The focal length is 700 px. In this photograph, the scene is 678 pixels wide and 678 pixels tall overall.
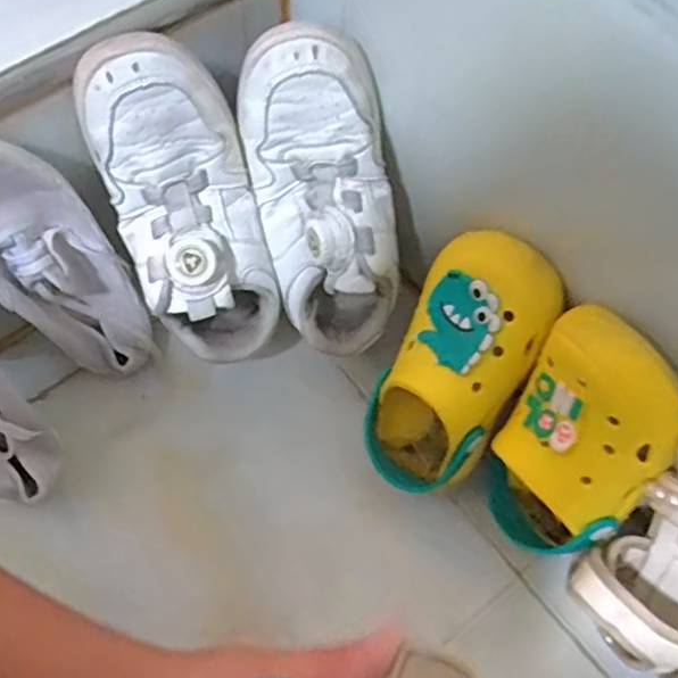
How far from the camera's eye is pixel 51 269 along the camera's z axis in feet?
1.335

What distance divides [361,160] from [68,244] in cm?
18.2

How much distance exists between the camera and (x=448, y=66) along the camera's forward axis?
1.232 ft

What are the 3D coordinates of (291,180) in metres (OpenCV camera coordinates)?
(-0.028, -0.095, 0.418)

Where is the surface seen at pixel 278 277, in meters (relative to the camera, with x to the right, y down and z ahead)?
(-0.040, -0.040, 0.452)

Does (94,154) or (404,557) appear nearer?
(94,154)

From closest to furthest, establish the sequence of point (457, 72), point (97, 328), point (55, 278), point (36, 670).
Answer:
point (36, 670) < point (457, 72) < point (55, 278) < point (97, 328)

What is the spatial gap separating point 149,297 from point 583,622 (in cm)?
33.5

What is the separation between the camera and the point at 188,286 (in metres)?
0.409

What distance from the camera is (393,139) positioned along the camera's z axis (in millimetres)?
427

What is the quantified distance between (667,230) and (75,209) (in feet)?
1.036

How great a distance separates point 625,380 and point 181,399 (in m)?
0.289

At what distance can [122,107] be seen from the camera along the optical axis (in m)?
0.363

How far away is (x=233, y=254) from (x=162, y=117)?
0.298 feet

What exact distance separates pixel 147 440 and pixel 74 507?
0.064 meters

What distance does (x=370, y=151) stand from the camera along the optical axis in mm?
400

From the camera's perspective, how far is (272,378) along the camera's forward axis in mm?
492

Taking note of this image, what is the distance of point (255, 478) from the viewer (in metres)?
0.484

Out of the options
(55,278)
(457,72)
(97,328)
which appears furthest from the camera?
(97,328)

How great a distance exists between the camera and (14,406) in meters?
0.416

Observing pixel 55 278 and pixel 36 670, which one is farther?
pixel 55 278

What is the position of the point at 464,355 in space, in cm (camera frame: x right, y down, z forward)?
(6.9, 0.9, 38.2)
